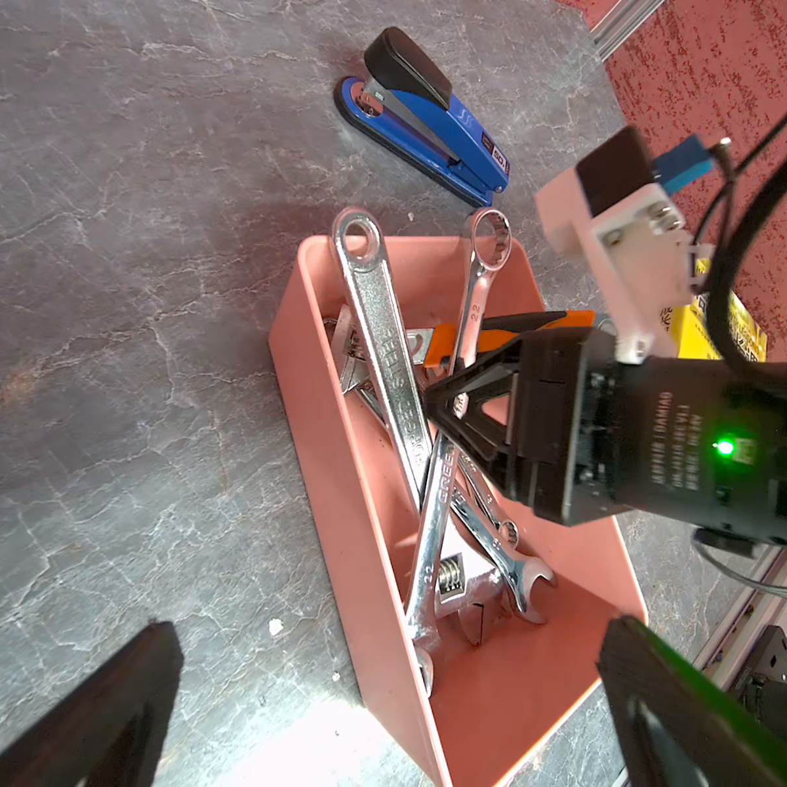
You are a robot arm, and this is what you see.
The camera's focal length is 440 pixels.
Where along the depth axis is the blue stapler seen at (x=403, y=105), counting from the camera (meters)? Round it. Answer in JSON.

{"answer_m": 0.34}

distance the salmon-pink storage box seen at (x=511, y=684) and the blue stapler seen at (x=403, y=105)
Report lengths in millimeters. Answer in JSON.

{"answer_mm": 368}

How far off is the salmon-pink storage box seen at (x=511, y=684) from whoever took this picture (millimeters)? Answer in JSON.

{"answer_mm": 236}

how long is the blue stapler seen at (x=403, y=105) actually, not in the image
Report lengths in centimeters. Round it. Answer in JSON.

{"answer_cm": 14}

